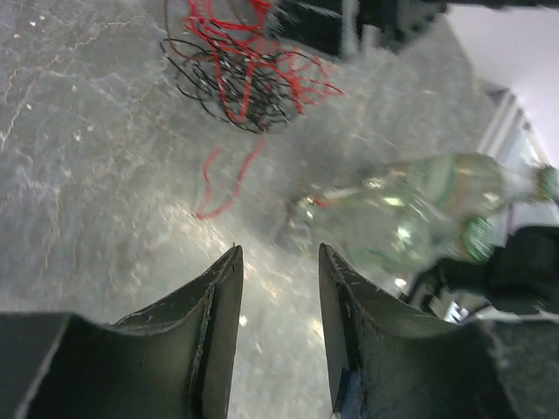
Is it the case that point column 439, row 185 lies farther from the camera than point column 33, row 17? Yep
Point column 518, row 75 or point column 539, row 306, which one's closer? Point column 539, row 306
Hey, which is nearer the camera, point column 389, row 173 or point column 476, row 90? Point column 389, row 173
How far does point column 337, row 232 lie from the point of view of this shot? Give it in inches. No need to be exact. 10 inches
